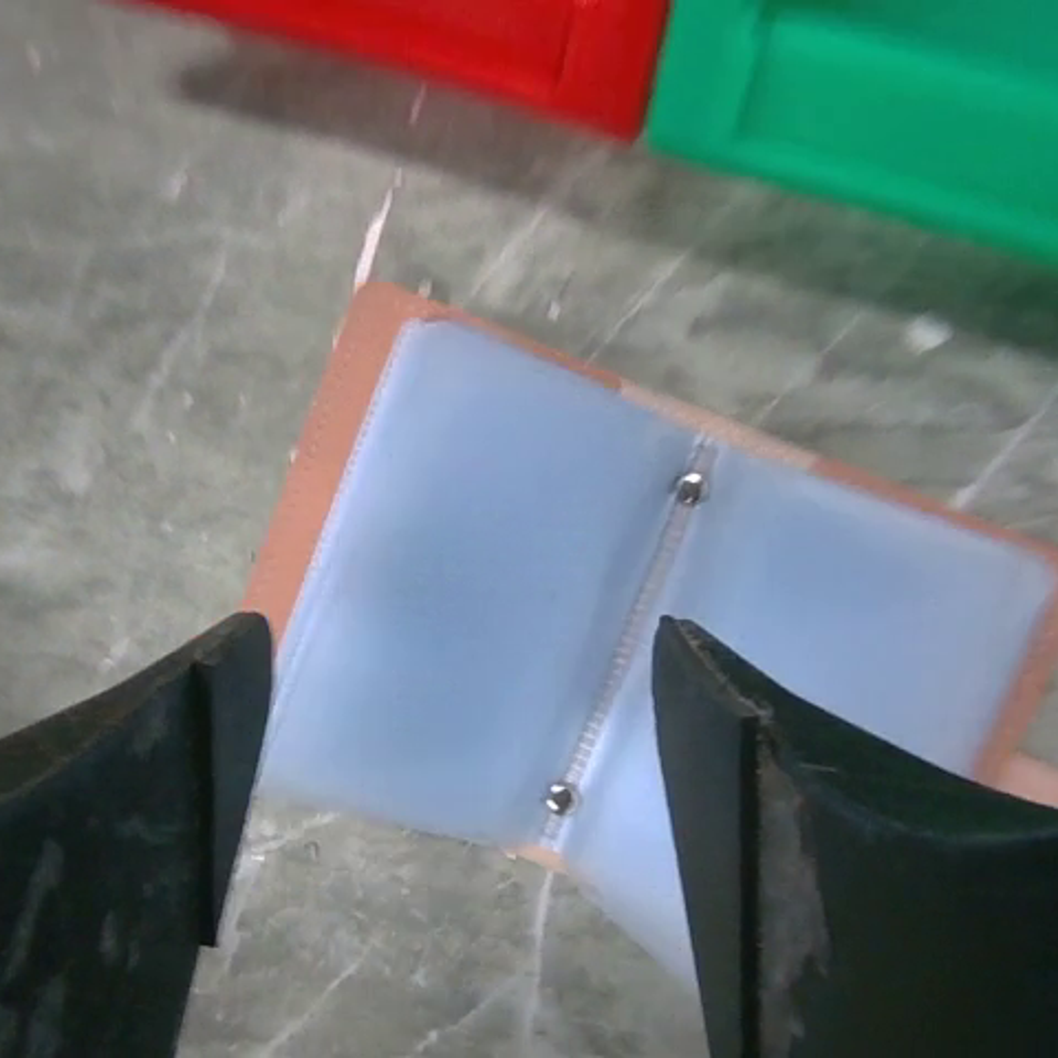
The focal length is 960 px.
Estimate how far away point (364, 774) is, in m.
0.21
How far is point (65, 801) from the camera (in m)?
0.08
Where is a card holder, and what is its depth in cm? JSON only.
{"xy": [523, 512], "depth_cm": 19.4}
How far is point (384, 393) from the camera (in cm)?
19.9
